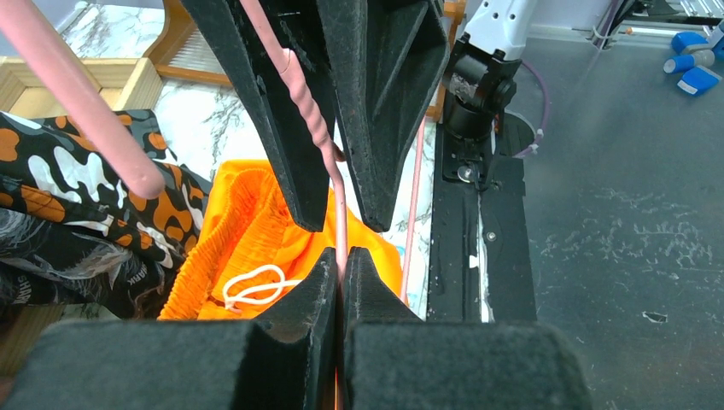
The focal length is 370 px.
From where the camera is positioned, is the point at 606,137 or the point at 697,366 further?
the point at 606,137

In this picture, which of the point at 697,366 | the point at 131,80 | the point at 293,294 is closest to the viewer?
the point at 293,294

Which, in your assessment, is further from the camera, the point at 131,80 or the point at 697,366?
the point at 131,80

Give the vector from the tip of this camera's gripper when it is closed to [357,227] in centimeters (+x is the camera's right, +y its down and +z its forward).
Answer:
(-0.2, 0.2, 27.1)

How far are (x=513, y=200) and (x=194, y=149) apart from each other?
1.512 ft

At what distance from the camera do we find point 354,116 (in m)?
0.11

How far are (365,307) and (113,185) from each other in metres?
0.30

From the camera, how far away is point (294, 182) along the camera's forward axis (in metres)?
0.13

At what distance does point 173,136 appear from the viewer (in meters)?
0.56

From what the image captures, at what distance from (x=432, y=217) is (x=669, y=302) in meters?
0.29

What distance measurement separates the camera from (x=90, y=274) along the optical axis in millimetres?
266

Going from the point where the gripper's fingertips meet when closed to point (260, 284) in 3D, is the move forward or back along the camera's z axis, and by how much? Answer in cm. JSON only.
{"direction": "forward", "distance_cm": 21.6}

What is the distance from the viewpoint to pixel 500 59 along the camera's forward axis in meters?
0.42

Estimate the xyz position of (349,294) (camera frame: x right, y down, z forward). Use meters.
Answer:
(-0.004, 0.022, 0.094)

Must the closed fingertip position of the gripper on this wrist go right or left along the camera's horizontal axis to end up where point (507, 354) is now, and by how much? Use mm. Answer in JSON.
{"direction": "right", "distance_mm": 20}

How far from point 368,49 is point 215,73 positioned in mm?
570

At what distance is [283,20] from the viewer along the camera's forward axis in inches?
4.91

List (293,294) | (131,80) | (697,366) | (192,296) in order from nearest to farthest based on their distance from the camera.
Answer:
(293,294), (192,296), (697,366), (131,80)

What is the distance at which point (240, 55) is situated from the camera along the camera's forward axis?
0.12 m

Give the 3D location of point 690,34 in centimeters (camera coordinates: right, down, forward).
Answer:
(58.8, -31.7, 66.3)

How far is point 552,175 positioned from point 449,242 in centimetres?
19.1

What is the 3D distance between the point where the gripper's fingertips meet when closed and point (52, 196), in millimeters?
218

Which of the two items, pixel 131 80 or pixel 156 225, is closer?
pixel 156 225

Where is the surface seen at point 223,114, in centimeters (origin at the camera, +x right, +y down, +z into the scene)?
(-22.6, -15.1, 58.2)

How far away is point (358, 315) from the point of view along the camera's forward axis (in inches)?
3.14

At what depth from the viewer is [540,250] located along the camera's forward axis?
18.04 inches
